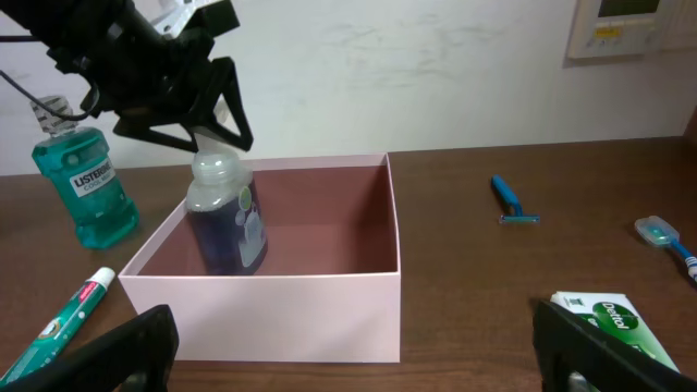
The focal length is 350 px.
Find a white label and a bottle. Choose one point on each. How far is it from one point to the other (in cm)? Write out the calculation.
White label: at (93, 179), depth ≈ 40.2 cm
Bottle: at (71, 158), depth ≈ 38.2 cm
Difference across the image ≈ 2.4 cm
Depth difference = 40.2 − 38.2 = 2.0 cm
Distance = √(difference across the image² + depth difference²) = √(2.4² + 2.0²) = 3.1 cm
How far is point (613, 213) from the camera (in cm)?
41.6
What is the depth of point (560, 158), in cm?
55.5
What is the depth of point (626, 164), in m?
0.522
